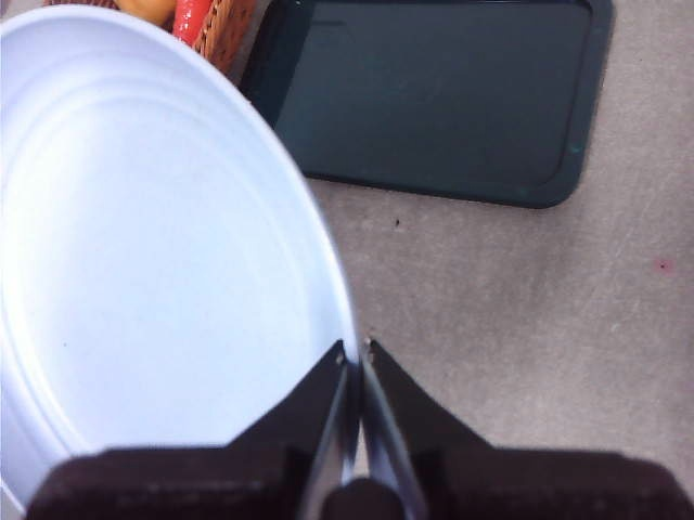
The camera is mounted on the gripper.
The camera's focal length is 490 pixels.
> Straight-line distance, the point at x=213, y=406 to the point at x=59, y=138, in meters? Number only.
0.106
> Tell me by how much the point at x=37, y=300 is farther from the camera than the point at x=154, y=211. [meters] Number only.
0.025
> what's the real distance the point at x=154, y=211 to the point at x=37, y=300
[meters] Number only.
0.068
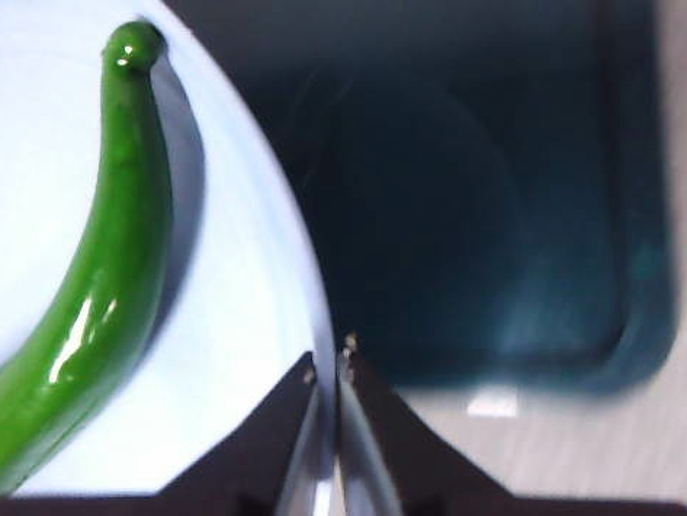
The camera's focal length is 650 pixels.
> Straight-line distance, the point at x=374, y=227 to the point at x=625, y=191, in meters? Number only.
0.074
> what's the real distance the point at x=286, y=330 to the point at x=350, y=279
[meters] Number only.
0.075
